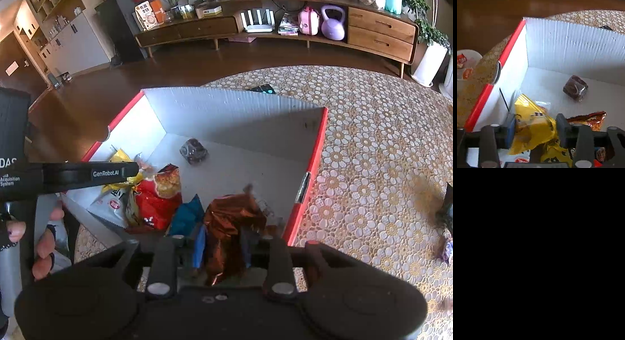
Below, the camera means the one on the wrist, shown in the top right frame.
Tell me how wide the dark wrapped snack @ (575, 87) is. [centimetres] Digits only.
3.5
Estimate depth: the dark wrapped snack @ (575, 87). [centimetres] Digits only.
24.1
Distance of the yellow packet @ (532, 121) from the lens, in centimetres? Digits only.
14.0
